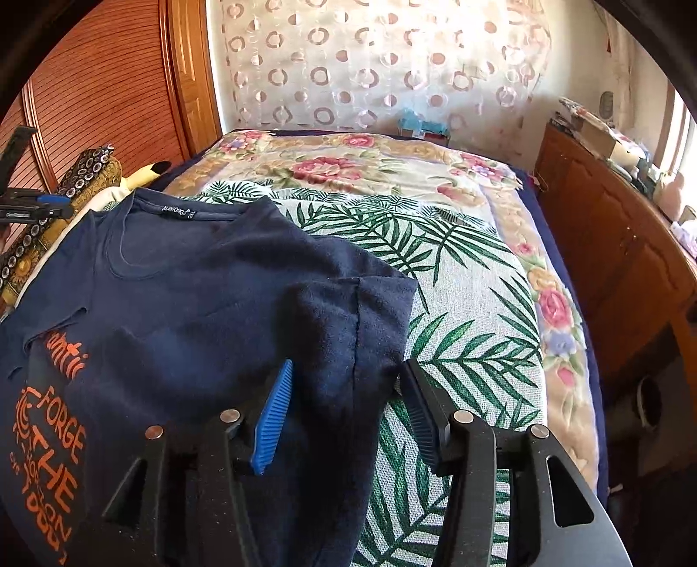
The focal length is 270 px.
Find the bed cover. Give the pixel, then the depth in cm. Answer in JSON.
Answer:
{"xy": [471, 305], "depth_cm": 15.3}

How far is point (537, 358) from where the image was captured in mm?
128

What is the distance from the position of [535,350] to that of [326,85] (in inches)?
74.85

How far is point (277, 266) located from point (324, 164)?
2.804 feet

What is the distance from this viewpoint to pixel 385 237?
0.194 m

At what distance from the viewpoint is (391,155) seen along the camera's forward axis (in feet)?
3.071

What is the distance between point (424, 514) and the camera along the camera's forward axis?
3.25 inches

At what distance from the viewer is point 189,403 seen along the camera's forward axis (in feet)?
0.349

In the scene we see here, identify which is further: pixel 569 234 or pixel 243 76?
pixel 243 76

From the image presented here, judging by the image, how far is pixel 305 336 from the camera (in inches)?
4.99

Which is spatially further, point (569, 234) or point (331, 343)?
point (569, 234)

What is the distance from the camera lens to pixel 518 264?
0.179 meters

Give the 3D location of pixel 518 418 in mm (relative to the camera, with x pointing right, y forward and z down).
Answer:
(87, 108, 61)

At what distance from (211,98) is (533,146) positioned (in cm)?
230.9

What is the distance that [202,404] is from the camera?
10.7 centimetres

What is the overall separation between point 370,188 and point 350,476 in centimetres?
77.7

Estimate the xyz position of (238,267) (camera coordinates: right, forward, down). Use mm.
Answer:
(-69, 165, -20)

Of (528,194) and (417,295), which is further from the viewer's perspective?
(528,194)

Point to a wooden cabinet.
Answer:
(619, 244)
